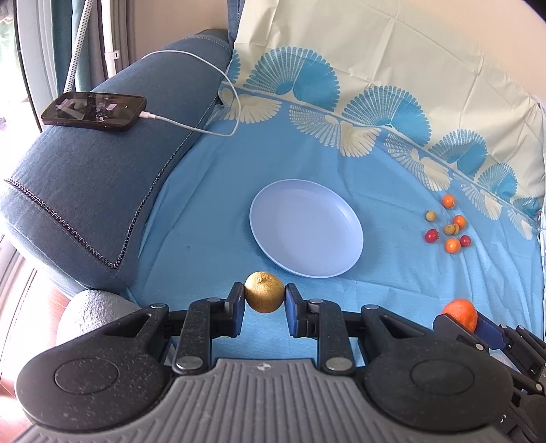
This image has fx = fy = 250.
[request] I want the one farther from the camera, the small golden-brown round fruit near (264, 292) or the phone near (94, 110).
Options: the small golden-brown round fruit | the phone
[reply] the phone
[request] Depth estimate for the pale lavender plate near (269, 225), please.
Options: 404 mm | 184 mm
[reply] 404 mm
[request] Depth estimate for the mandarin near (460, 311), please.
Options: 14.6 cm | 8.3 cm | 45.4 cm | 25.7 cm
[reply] 14.6 cm
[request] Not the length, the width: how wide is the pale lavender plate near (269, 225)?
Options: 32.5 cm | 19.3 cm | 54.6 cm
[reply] 19.3 cm
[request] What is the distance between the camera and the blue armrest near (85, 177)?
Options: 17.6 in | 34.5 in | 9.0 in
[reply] 9.0 in
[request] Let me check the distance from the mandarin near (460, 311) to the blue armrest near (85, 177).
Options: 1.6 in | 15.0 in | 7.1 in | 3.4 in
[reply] 15.0 in
